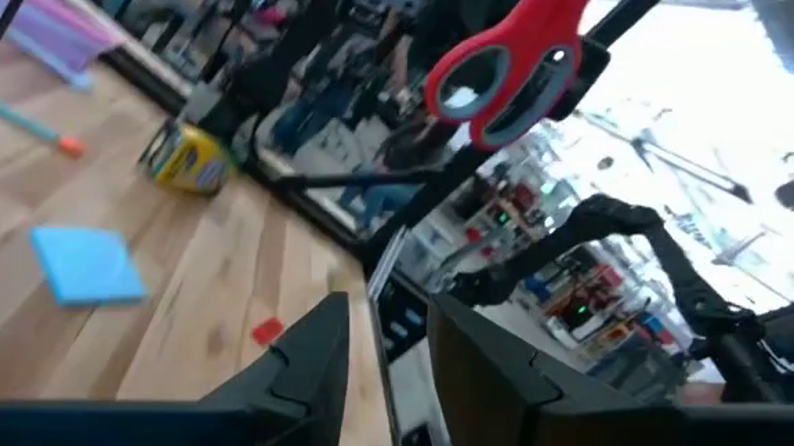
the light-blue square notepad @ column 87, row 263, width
Measured across, the light-blue square notepad @ column 87, row 263 comes to 0.079 metres.
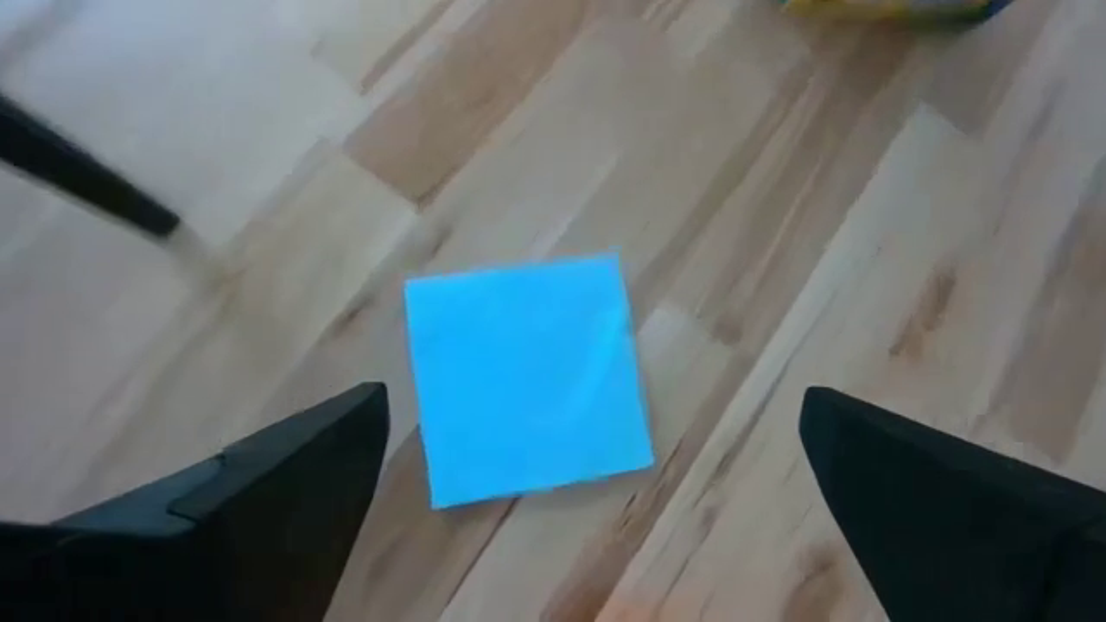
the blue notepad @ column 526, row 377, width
Measured across, the blue notepad @ column 526, row 377 comes to 0.076 metres.
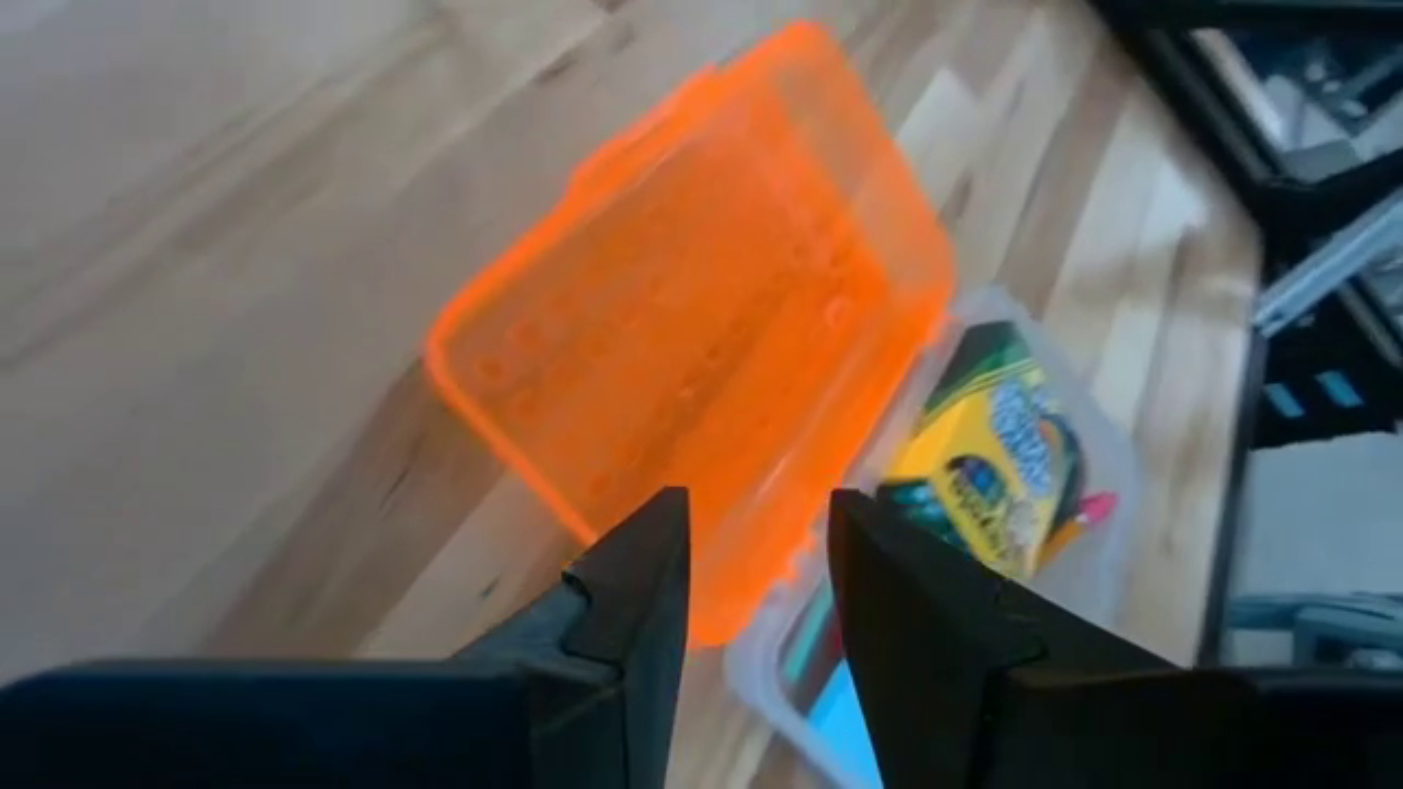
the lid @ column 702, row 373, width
Measured across, the lid @ column 702, row 373 comes to 0.160 metres.
